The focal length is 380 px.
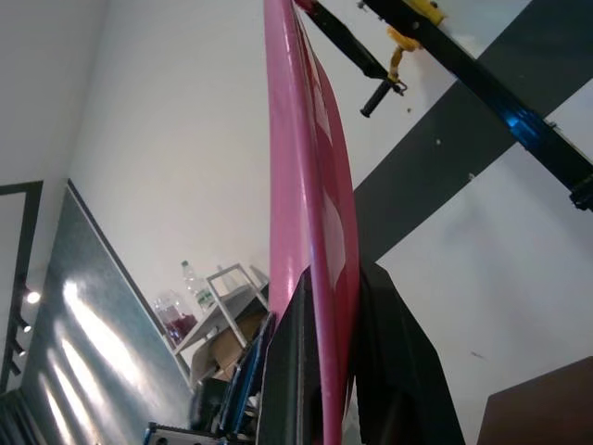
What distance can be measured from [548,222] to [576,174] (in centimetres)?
19.4

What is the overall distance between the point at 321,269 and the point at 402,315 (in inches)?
1.07

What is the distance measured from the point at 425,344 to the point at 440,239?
34.19 inches

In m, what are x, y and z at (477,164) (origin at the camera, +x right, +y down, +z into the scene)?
(0.393, -0.115, 0.805)

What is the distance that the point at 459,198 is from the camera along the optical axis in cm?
84.5

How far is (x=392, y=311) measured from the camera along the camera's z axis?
0.080 m

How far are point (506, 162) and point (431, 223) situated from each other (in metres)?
0.210

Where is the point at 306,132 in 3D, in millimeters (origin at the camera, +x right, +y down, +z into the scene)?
(2, -16, 71)

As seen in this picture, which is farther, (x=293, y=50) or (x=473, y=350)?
(x=473, y=350)

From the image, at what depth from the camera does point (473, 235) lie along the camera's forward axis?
33.08 inches

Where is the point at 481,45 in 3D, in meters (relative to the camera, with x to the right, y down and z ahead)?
(0.412, -0.381, 0.824)

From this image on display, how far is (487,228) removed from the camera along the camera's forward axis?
81.9 cm

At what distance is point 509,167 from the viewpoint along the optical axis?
76.7cm

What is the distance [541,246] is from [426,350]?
2.765 ft

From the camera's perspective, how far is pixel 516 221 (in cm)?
78.2

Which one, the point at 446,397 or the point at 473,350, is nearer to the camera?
the point at 446,397

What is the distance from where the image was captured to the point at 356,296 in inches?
3.24

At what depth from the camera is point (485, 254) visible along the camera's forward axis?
83.3 centimetres

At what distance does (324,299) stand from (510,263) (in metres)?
0.880

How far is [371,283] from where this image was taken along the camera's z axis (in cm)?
8.6
